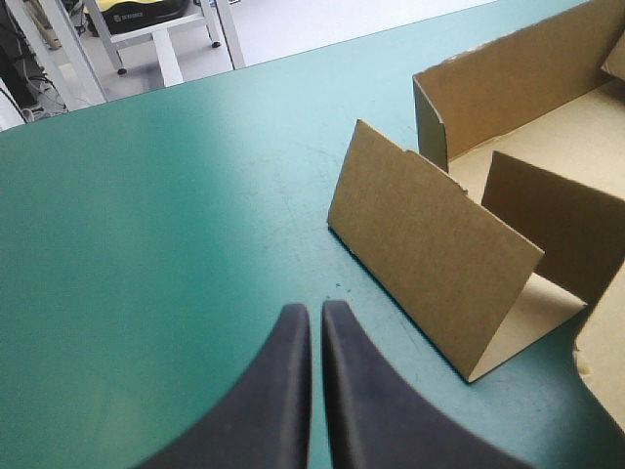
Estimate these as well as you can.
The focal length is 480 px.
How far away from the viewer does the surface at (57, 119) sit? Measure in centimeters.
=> approximately 67.6 centimeters
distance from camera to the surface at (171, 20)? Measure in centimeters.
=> approximately 372.6 centimeters
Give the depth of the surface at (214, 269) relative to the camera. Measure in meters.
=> approximately 0.425 meters
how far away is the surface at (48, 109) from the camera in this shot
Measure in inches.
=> approximately 100.7 inches
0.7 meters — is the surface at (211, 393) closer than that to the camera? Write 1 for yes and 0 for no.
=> 1
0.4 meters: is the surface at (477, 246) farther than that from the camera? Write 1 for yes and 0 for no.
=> 0
